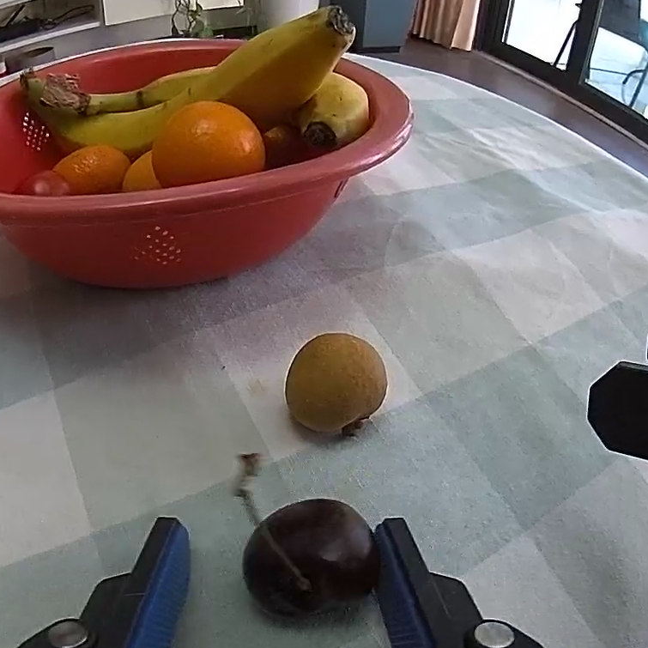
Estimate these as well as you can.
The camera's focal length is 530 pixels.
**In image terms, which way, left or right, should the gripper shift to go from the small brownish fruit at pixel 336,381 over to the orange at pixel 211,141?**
left

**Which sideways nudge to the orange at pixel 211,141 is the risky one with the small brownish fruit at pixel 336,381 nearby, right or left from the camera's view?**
right

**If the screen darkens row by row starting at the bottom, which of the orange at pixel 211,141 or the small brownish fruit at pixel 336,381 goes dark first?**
the small brownish fruit

